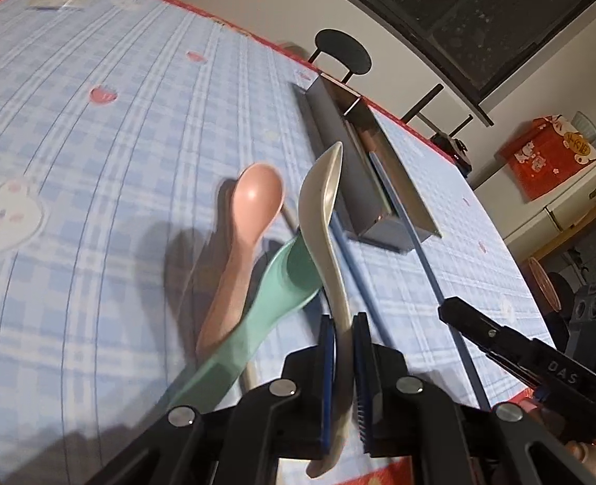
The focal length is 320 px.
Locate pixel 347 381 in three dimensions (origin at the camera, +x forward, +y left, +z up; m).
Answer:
(0.101, -0.016, -0.047)

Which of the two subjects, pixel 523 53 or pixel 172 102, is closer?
pixel 172 102

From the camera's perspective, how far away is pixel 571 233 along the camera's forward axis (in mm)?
1676

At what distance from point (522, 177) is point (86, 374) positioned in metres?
2.192

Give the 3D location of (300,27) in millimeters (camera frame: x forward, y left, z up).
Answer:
(1112, 19, 879)

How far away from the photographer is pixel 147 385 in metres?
0.126

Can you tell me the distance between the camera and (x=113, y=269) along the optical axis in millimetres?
148

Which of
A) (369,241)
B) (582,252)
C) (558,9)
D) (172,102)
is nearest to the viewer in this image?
(172,102)

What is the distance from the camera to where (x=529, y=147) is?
63.73 inches

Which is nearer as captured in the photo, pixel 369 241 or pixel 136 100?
pixel 136 100

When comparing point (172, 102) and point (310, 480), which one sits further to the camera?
point (172, 102)

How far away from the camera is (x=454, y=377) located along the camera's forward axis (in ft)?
0.837

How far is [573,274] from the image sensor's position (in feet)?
8.402

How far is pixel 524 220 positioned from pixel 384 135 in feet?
5.663

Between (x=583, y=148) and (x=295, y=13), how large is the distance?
1.773 meters

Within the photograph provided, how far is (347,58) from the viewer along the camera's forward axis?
1.074 meters

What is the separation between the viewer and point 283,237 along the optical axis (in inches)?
9.44

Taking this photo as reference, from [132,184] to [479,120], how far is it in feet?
6.649

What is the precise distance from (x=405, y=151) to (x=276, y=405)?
586 mm

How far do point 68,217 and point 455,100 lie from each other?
1.856m

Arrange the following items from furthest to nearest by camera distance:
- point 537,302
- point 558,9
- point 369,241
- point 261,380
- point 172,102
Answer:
point 558,9 → point 537,302 → point 369,241 → point 172,102 → point 261,380

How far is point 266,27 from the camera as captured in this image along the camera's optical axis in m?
1.093

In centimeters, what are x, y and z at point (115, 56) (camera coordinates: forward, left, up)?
(24.2, 18.7, 18.0)
